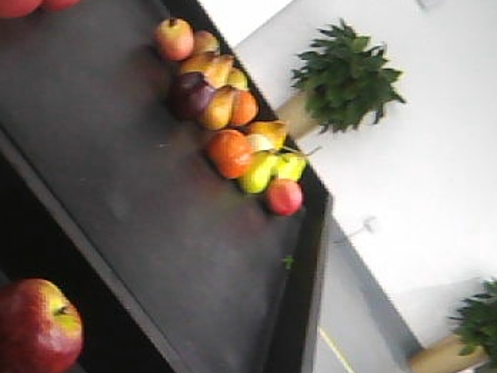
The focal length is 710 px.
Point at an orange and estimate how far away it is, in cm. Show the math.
Pixel: (230, 150)
Opposite edges: (213, 136), (246, 168)
Span in pixels = sqrt((246 - 213)^2 + (168 - 136)^2) = 46 px
Actual span ≈ 8.6 cm
Depth = focal length * actual span / span in pixels = 710 * 8.6 / 46 = 132.7 cm
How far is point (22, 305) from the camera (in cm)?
48.2
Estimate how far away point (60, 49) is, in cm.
100.8
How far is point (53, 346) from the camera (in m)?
0.488
